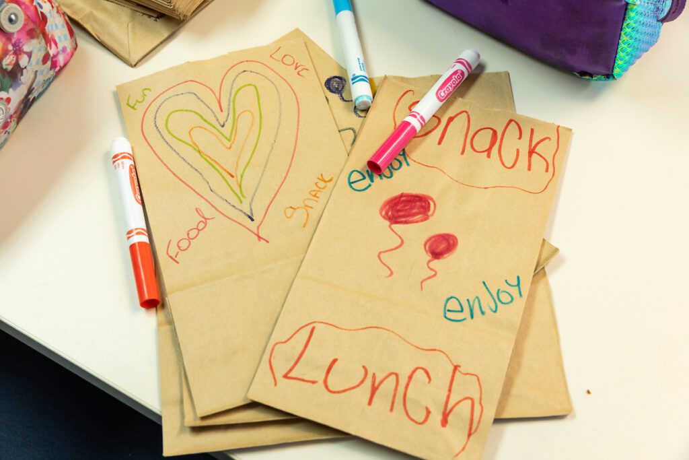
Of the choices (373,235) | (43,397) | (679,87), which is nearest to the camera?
(373,235)

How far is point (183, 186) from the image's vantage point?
0.52 m

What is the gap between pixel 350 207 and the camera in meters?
0.50

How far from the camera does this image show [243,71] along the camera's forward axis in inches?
23.0

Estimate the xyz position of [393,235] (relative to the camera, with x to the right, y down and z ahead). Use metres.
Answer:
(0.04, 0.00, 0.49)

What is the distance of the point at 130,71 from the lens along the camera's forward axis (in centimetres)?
60

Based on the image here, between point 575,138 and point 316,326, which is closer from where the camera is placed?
point 316,326

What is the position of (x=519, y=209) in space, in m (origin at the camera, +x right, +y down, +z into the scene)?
(0.15, -0.02, 0.50)

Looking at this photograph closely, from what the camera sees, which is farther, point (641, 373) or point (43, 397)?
point (43, 397)

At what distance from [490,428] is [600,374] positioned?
97 millimetres

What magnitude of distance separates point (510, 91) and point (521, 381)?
289 millimetres

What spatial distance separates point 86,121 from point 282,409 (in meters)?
0.35

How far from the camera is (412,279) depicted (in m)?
0.46

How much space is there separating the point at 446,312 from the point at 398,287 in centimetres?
4

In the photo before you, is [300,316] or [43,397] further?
[43,397]

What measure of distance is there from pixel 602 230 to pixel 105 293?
1.40 ft

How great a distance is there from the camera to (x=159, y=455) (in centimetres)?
83

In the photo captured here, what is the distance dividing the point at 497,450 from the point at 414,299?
0.12 m

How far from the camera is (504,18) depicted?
0.57 metres

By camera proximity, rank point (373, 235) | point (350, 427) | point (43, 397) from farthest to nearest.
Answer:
point (43, 397) → point (373, 235) → point (350, 427)

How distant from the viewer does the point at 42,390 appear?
2.81 feet

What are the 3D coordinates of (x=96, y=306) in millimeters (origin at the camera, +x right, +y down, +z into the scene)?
(-204, 63, 481)

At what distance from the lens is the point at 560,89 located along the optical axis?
58cm
